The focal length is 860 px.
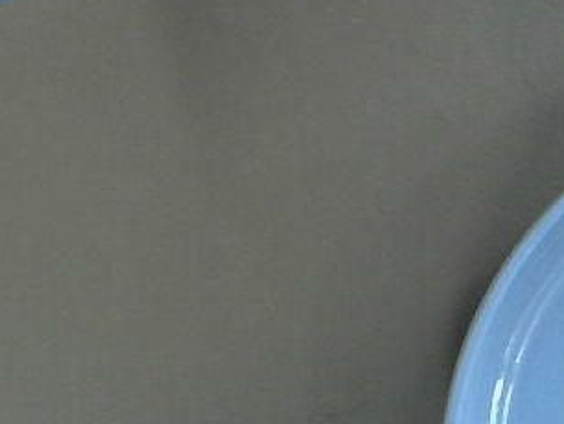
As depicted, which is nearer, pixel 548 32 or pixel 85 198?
pixel 85 198

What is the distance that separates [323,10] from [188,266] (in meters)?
0.084

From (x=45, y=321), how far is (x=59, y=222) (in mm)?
29

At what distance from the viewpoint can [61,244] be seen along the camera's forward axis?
0.242 m

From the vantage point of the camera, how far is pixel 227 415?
255 millimetres

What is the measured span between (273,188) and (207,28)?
0.050 meters

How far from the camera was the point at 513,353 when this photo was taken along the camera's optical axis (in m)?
0.261

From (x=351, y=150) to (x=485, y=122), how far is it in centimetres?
4.1

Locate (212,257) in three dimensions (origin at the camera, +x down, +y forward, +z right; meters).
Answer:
(0.013, 0.250, -0.020)

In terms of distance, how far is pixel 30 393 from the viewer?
0.244m

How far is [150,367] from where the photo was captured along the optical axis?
0.249 meters

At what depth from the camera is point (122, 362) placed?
24.8 centimetres

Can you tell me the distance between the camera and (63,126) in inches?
9.39

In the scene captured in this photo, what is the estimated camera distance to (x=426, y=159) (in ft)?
0.849

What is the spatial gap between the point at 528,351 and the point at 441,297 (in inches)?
1.10

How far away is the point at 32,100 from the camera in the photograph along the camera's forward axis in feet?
0.775

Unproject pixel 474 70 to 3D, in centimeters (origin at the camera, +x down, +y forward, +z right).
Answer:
(-4.2, 25.9, 5.6)

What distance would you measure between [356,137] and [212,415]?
9.1 centimetres

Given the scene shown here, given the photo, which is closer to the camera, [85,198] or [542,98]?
[85,198]

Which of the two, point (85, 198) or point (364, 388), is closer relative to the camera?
point (85, 198)

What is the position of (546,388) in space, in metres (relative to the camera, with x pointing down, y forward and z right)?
(0.050, 0.264, 0.075)
